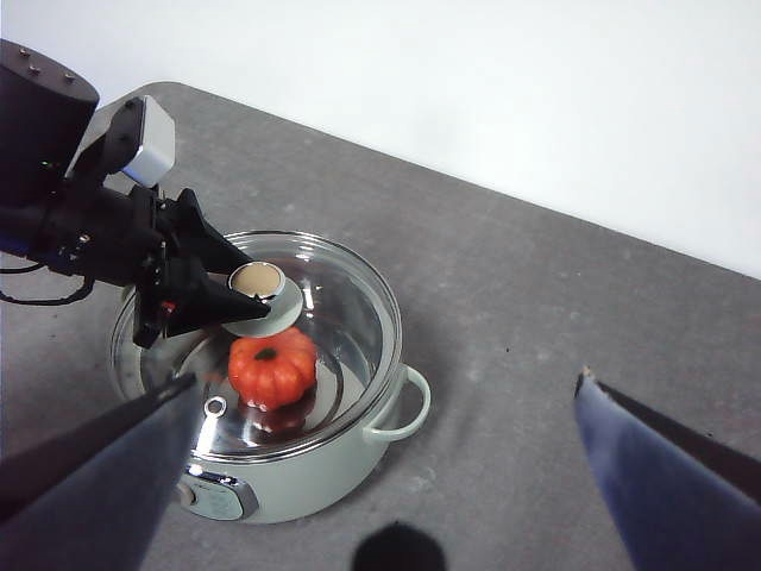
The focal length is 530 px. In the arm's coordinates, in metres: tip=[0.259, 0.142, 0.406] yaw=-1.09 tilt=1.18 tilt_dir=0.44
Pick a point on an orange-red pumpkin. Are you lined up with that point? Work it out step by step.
Orange-red pumpkin: pixel (271, 366)
Where the gripper would land if lowered vertically: below the image
Gap right in the image ~ -0.074 m
Gap up in the image ~ 0.212 m
Image right, in the arm's axes = (cos(yaw), sin(yaw)) = (cos(-1.09), sin(-1.09)) = (0.462, -0.887)
Image up, in the arm's axes = (-sin(yaw), cos(yaw)) = (0.887, 0.462)
Move = gap right * image right + gap up * image up = -0.074 * (0.462, -0.887) + 0.212 * (0.887, 0.462) = (0.154, 0.164) m
Target = tip + move = (0.259, 0.142) + (0.154, 0.164) = (0.413, 0.306) m
Distance to move = sqrt(0.154**2 + 0.164**2) = 0.225 m
Lined up (within 0.02 m)? 0.225 >= 0.02, so no
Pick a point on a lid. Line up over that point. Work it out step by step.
Lid: pixel (345, 308)
Where the gripper would land if lowered vertically: below the image
Gap right in the image ~ -0.015 m
Gap up in the image ~ 0.296 m
Image right, in the arm's axes = (cos(yaw), sin(yaw)) = (cos(-1.09), sin(-1.09)) = (0.462, -0.887)
Image up, in the arm's axes = (-sin(yaw), cos(yaw)) = (0.887, 0.462)
Move = gap right * image right + gap up * image up = -0.015 * (0.462, -0.887) + 0.296 * (0.887, 0.462) = (0.256, 0.150) m
Target = tip + move = (0.259, 0.142) + (0.256, 0.150) = (0.515, 0.292) m
Distance to move = sqrt(0.256**2 + 0.150**2) = 0.297 m
Lined up to begin with (within 0.02 m)? 0.297 >= 0.02, so no
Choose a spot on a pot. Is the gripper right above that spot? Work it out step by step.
Pot: pixel (308, 477)
Where the gripper would land if lowered vertically: below the image
Gap right in the image ~ -0.032 m
Gap up in the image ~ 0.120 m
Image right, in the arm's axes = (cos(yaw), sin(yaw)) = (cos(-1.09), sin(-1.09)) = (0.462, -0.887)
Image up, in the arm's axes = (-sin(yaw), cos(yaw)) = (0.887, 0.462)
Move = gap right * image right + gap up * image up = -0.032 * (0.462, -0.887) + 0.120 * (0.887, 0.462) = (0.092, 0.084) m
Target = tip + move = (0.259, 0.142) + (0.092, 0.084) = (0.351, 0.226) m
Distance to move = sqrt(0.092**2 + 0.084**2) = 0.125 m
Lined up (within 0.02 m)? 0.125 >= 0.02, so no
